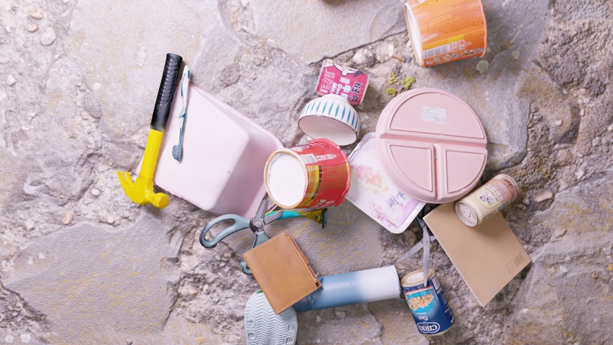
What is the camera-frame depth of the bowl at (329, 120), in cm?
83.3
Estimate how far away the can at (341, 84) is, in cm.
84.4
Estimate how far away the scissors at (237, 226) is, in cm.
85.8
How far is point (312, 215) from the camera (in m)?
0.874
